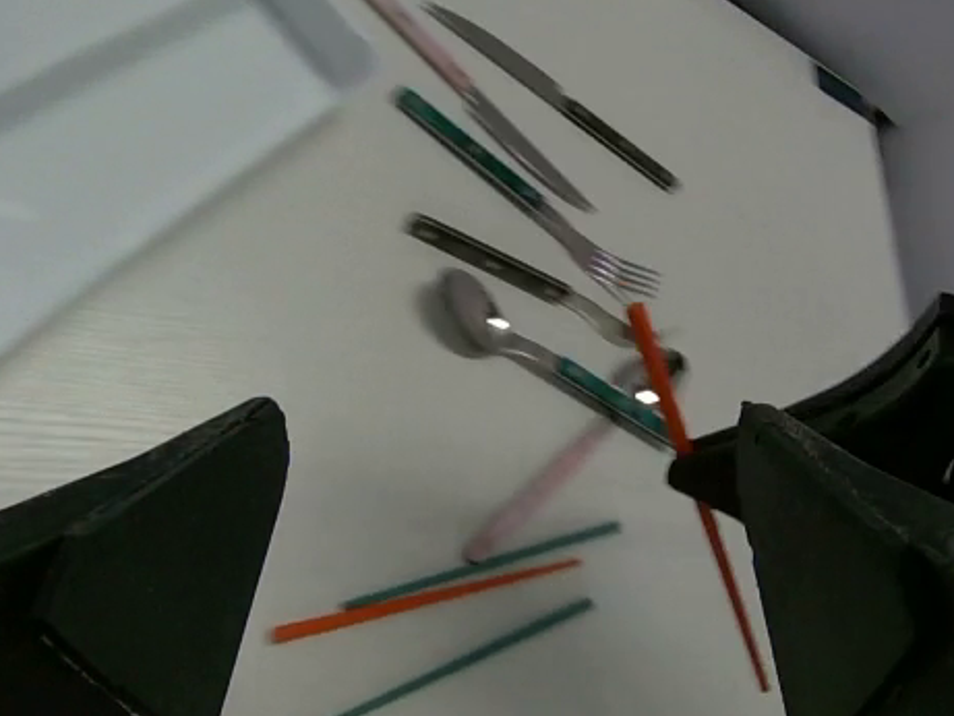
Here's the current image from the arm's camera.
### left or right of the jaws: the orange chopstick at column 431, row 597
Left.

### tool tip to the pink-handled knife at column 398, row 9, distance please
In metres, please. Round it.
0.41m.

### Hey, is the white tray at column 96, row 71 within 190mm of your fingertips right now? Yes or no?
No.

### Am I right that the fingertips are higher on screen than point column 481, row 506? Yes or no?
Yes.

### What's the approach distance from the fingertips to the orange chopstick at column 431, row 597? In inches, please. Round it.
3in.

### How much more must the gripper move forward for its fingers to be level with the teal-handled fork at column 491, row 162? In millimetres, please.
319mm.

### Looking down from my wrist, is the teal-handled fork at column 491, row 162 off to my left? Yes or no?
Yes.

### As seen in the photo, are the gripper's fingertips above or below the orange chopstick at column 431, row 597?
Above.

